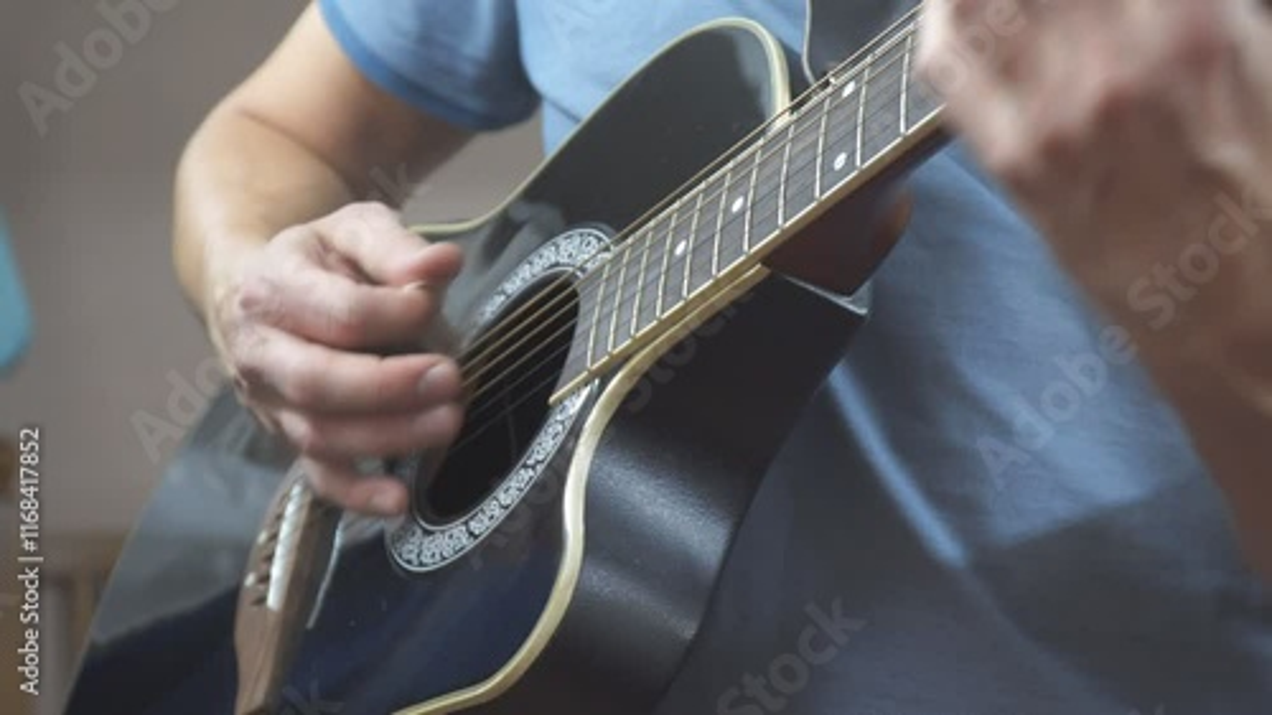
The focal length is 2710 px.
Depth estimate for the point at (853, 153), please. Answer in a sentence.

The estimated depth of the point at (853, 153) from the camera is 82 centimeters.

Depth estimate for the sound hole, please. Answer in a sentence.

The estimated depth of the sound hole from the camera is 97 centimeters.

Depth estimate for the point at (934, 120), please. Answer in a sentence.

The estimated depth of the point at (934, 120) from the camera is 79 centimeters.

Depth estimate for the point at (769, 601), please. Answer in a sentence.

The estimated depth of the point at (769, 601) from the camera is 92 centimeters.

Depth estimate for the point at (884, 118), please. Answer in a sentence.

The estimated depth of the point at (884, 118) from the camera is 81 centimeters.

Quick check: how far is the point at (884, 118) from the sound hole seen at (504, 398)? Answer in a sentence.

Going straight from the point at (884, 118) to the sound hole seen at (504, 398) covers 22 centimeters.

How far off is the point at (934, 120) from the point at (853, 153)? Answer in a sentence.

A string stretched from the point at (853, 153) to the point at (934, 120) would measure 4 centimeters.

